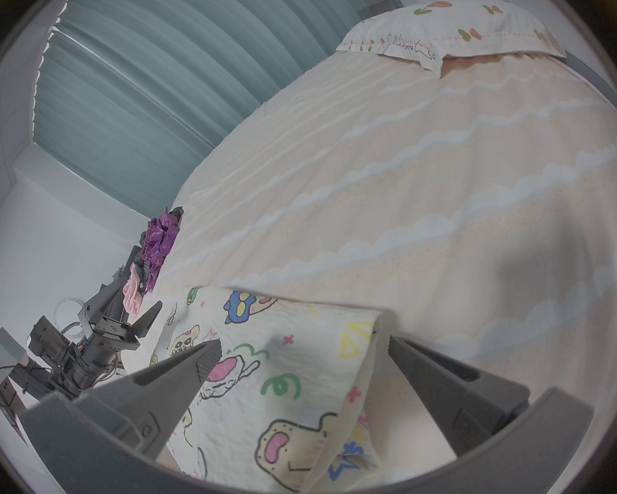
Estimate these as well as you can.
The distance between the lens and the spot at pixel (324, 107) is 11.6 in.
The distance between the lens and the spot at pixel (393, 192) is 5.2 in.
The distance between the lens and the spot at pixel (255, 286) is 7.0 in.
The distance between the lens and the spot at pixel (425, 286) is 3.6 in.
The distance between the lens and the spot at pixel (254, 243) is 8.3 in.
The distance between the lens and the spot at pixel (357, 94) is 9.8 in.
